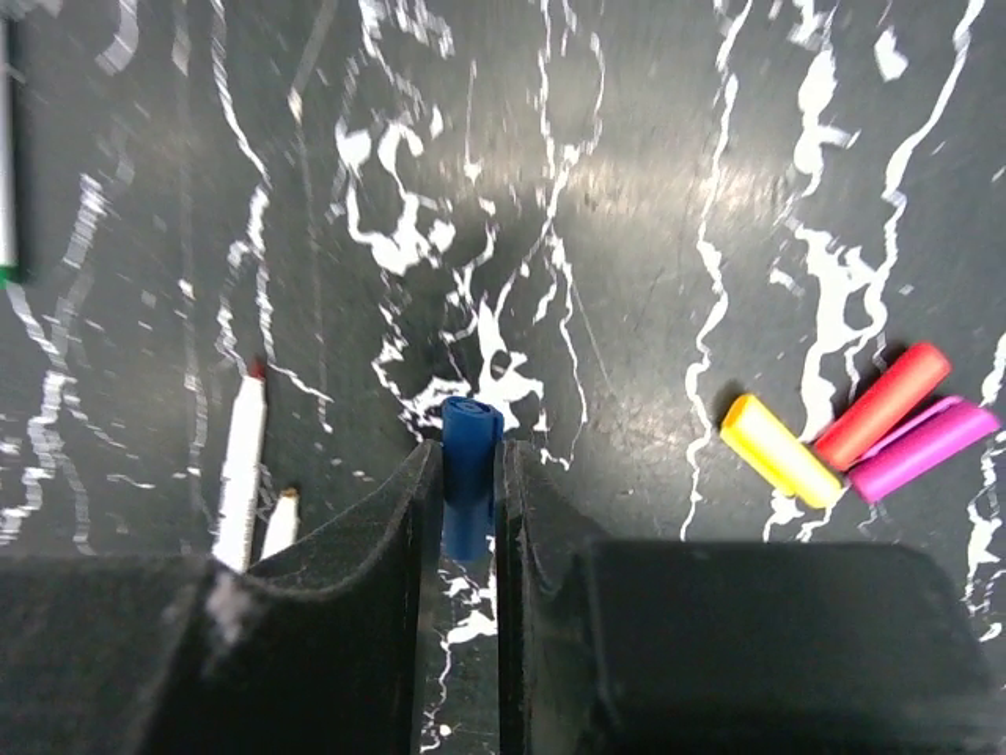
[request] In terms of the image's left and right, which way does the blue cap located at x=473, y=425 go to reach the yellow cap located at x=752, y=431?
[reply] Right.
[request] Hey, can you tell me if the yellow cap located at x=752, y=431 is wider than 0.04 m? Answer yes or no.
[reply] No.
